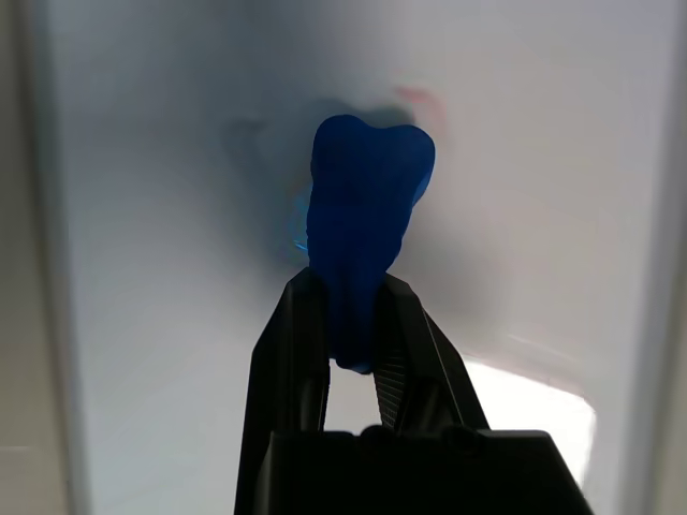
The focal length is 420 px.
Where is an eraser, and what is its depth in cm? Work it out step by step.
Location: (368, 203)
Edges: (339, 365), (378, 127)
Size in the image = √((378 - 339)² + (365 - 127)²) = 241 px
True size ≈ 7.0 cm
Distance from the camera = focal length × true size / size in the image = 420 × 7.0 / 241 = 12.2 cm
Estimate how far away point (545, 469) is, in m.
0.06
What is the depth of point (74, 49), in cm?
13.2
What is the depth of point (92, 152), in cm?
14.3
